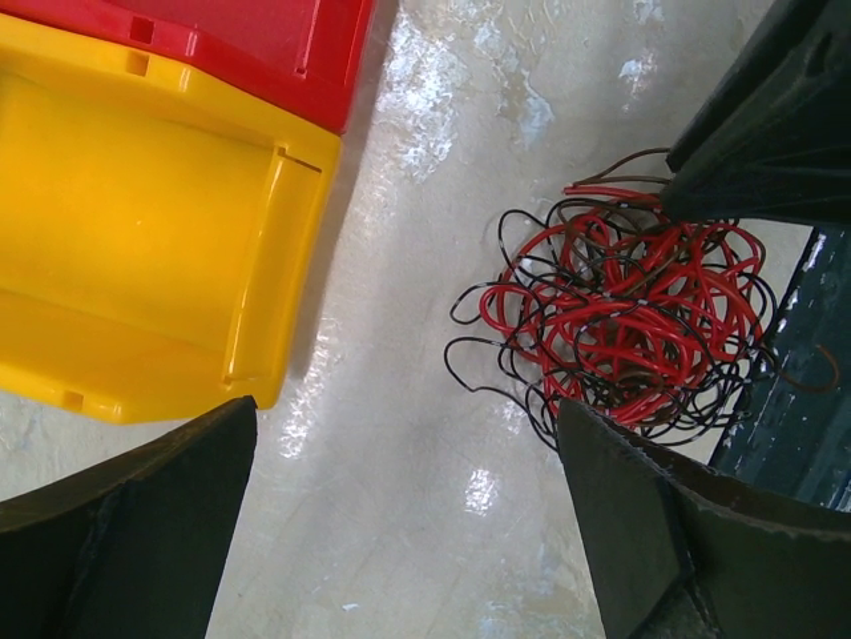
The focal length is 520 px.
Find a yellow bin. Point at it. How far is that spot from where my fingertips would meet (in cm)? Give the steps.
Where the fingertips would meet: at (405, 409), depth ~ 14.8 cm
Yellow bin: at (164, 196), depth ~ 24.0 cm
Forward = object depth - fingertip depth = 24.0 - 14.8 = 9.2 cm
Right of the fingertips ~ -11.8 cm
Down from the fingertips ~ -8.4 cm
Straight-line distance = sqrt(forward**2 + right**2 + down**2) = sqrt(9.2**2 + (-11.8)**2 + (-8.4)**2) = 17.2 cm
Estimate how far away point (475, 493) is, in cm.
25.9
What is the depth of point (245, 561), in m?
0.27
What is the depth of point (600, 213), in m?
0.24
